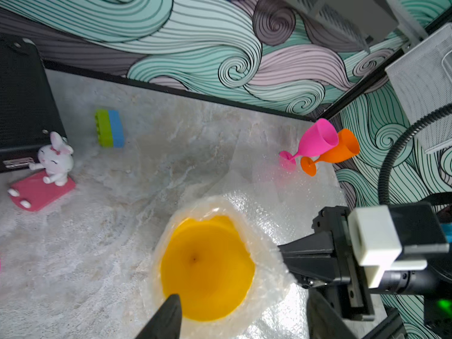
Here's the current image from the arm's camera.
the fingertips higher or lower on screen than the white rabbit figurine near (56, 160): lower
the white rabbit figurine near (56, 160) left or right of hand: left
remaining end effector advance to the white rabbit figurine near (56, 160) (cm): 22.0
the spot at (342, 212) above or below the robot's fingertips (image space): above
